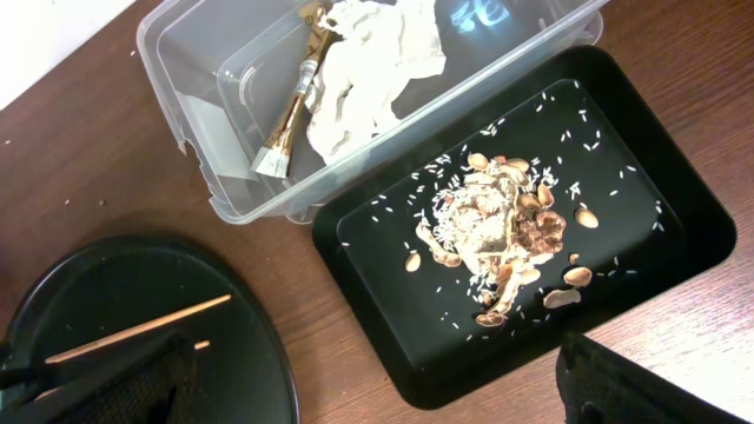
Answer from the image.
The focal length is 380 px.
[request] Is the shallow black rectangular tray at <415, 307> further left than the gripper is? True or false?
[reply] False.
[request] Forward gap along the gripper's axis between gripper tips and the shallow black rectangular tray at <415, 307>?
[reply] 0.204 metres from the fingertips.
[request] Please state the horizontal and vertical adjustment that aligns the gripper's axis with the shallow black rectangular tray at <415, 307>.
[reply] It's 0.036 metres to the right and 0.149 metres down in the gripper's frame.
